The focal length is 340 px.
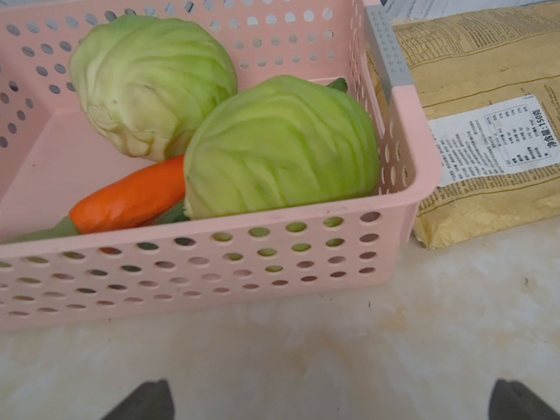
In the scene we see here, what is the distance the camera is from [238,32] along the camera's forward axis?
0.851ft

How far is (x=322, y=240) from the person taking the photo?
0.138 metres

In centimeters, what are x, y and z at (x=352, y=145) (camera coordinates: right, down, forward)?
(3.0, -2.5, 13.7)

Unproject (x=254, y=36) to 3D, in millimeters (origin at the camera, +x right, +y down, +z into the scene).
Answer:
(-18, -125, 261)

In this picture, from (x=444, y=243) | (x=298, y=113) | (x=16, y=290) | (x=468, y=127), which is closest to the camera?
(x=298, y=113)

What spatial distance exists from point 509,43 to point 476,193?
0.139 m

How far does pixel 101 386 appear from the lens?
179mm

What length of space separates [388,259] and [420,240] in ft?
0.132

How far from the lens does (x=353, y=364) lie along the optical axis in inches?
6.46

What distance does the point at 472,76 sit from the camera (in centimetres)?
23.0

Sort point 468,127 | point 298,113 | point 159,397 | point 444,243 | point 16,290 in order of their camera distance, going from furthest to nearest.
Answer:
point 468,127 > point 444,243 > point 16,290 > point 298,113 > point 159,397

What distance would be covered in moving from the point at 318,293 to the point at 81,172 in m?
0.194

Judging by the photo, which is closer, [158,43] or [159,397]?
[159,397]

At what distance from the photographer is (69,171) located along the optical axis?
268mm

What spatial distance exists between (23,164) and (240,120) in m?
0.225

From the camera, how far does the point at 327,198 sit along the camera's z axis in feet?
0.441

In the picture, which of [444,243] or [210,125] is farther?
[444,243]

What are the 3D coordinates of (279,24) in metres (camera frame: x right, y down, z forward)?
(0.001, -0.131, 0.254)

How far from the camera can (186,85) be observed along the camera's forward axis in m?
0.199

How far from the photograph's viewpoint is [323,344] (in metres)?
0.171

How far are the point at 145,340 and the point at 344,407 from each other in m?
0.104

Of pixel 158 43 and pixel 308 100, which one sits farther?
pixel 158 43

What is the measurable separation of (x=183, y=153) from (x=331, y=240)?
4.90 inches
